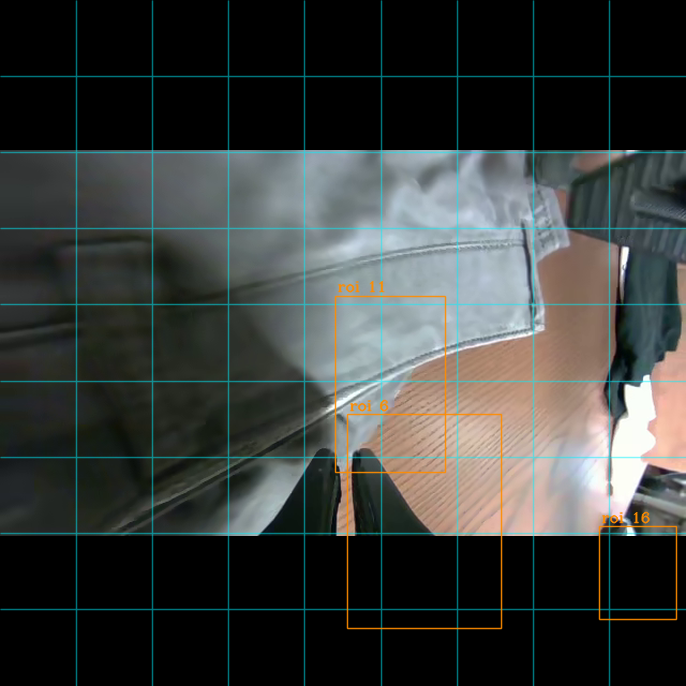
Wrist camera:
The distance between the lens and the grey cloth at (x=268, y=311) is 7.5 centimetres.
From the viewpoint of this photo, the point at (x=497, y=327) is 14.2 centimetres away.
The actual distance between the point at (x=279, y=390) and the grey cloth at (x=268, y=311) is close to 2.1 centimetres.
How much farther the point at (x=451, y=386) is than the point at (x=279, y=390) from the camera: 10.9 centimetres.
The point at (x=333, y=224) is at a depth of 8.2 centimetres.
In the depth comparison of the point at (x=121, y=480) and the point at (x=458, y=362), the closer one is the point at (x=121, y=480).
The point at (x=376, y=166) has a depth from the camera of 9.3 centimetres.
